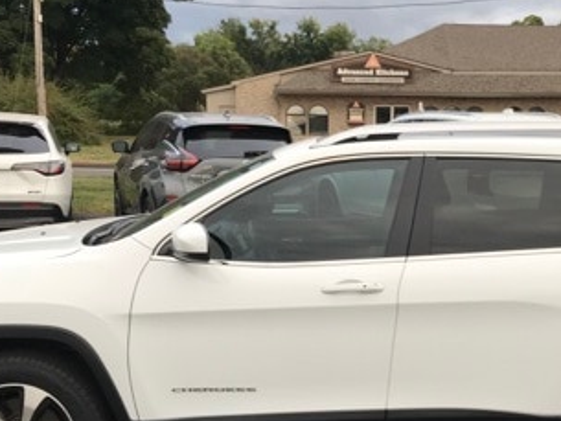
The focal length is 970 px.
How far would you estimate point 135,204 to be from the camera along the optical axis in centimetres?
1236

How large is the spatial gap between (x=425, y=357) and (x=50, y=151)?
812 cm

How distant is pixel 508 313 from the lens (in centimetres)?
383

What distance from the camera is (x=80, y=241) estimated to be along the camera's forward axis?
445 cm

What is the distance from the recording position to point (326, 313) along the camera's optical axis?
390cm

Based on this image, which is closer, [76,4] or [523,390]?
[523,390]

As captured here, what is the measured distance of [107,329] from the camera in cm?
399

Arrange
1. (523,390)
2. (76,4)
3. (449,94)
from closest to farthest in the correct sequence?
(523,390) < (449,94) < (76,4)

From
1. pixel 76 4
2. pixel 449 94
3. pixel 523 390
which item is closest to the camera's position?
pixel 523 390

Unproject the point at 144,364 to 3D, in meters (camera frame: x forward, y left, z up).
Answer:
(3.99, 0.55, -0.63)

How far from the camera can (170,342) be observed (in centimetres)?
397

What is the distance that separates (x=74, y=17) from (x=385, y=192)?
52897 millimetres

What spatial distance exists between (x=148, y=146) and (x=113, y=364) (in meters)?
8.56

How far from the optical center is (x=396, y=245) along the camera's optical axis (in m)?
3.98

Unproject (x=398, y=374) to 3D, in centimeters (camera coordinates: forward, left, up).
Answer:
(390, -48, -67)

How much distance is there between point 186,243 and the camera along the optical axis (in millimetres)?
3839

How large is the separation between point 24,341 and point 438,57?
44.0 m

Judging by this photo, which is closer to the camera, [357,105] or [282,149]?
[282,149]

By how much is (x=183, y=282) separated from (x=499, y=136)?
4.99 feet

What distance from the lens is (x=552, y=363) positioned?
12.5ft

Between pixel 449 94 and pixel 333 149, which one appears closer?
pixel 333 149

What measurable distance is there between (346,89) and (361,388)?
4117cm

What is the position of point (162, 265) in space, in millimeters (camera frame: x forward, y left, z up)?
(4013, 476, -227)
